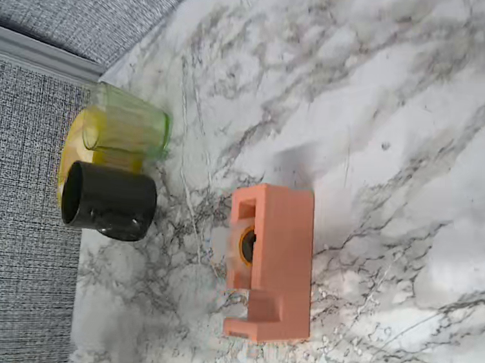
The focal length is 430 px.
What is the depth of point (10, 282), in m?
0.76
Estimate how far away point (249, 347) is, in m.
0.42
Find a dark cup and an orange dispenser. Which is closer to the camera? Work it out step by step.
Dark cup: pixel (108, 203), depth ≈ 55.3 cm
Orange dispenser: pixel (272, 211), depth ≈ 34.6 cm
Comparison: 34.6 < 55.3
Answer: orange dispenser
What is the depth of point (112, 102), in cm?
54.1
